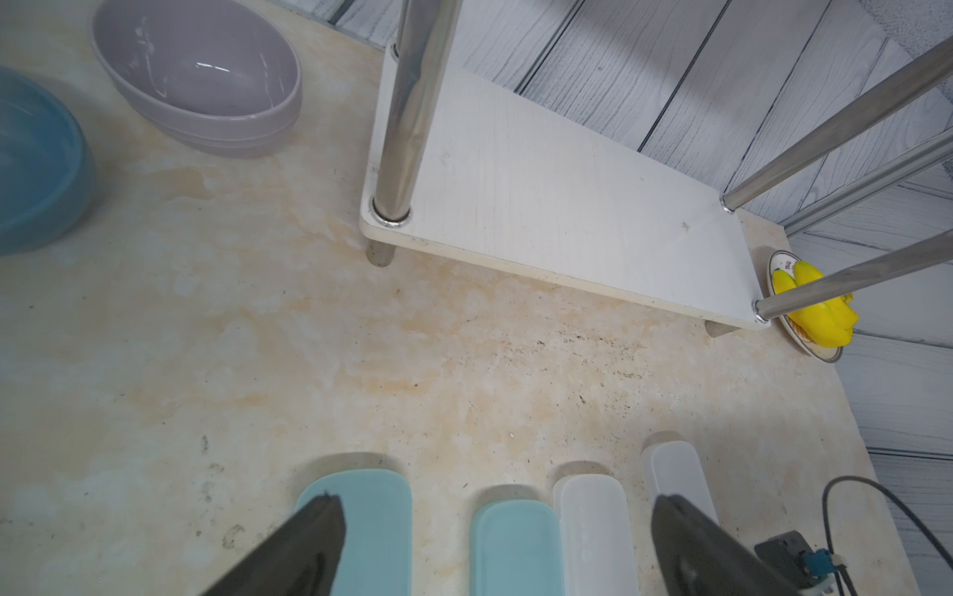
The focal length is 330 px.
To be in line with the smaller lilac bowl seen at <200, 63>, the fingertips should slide 9 inches to the left.
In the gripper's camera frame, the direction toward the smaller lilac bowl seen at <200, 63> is up.
